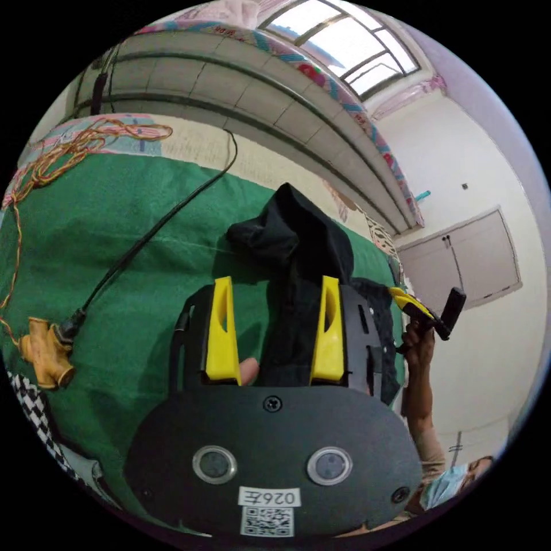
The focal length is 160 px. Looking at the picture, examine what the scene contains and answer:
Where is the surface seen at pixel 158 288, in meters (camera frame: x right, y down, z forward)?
(-0.134, 0.008, 0.152)

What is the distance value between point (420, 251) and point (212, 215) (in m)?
2.68

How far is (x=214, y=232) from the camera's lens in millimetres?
202

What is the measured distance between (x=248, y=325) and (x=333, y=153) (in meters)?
1.11

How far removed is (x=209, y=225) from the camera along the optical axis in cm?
19.8

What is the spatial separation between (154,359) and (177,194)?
0.20 metres

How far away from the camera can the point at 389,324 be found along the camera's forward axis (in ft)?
1.60

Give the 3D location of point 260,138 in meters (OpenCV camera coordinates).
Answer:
(-0.089, -0.750, 0.649)

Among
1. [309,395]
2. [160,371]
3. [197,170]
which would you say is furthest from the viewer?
[197,170]

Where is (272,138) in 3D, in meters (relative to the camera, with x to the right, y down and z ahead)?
(-0.025, -0.756, 0.657)

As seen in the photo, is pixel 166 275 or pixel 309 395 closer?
pixel 309 395

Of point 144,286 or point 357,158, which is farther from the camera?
point 357,158

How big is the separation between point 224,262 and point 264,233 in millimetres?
66

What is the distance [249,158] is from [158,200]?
25.8 cm

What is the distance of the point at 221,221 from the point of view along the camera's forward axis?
0.21 metres

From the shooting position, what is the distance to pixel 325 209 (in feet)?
1.51

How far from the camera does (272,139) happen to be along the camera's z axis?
2.167 feet

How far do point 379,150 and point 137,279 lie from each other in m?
1.33

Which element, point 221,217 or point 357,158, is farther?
point 357,158

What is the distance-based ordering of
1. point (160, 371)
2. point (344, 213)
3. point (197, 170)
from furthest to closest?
point (344, 213), point (197, 170), point (160, 371)

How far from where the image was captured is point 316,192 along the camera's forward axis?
0.46 m

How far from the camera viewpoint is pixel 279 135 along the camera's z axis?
648 mm

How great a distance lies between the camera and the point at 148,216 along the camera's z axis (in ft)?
0.49
